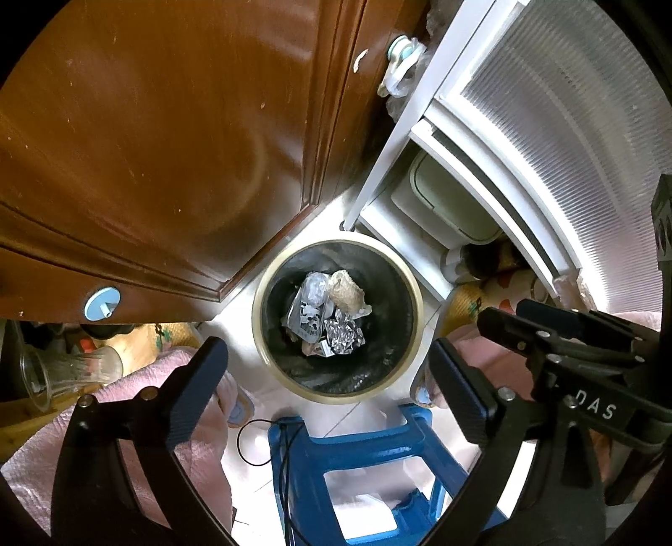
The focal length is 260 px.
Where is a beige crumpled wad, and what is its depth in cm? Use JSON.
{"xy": [347, 290], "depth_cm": 50.4}
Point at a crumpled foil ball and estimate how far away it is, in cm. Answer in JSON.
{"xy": [345, 337], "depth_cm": 49.9}
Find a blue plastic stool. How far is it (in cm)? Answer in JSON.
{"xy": [371, 449], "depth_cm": 39.2}
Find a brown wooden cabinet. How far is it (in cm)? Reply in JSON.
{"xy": [167, 148], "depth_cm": 11.9}
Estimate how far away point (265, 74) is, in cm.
13.0
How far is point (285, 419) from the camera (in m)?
0.513
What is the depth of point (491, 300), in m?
0.447
